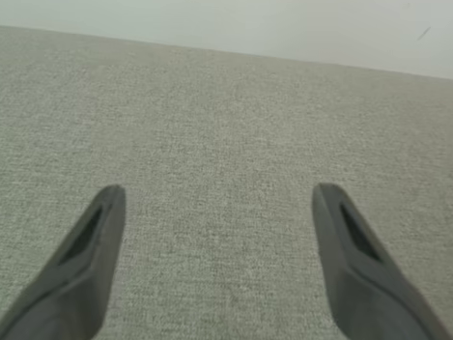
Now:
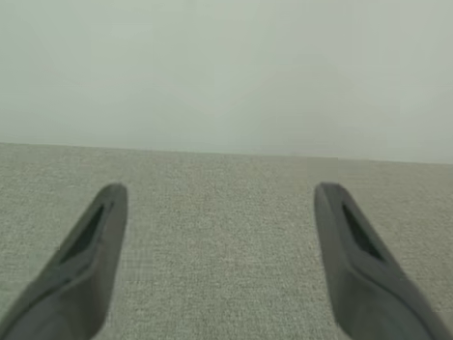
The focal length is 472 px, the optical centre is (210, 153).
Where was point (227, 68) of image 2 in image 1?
out of view
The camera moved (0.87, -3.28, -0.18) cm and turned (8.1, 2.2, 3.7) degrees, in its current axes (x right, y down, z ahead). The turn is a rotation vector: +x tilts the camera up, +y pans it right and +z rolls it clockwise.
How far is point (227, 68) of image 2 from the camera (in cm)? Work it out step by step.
Same point in image 1: out of view, so can't triangulate
Estimated depth ~ 53.6 cm
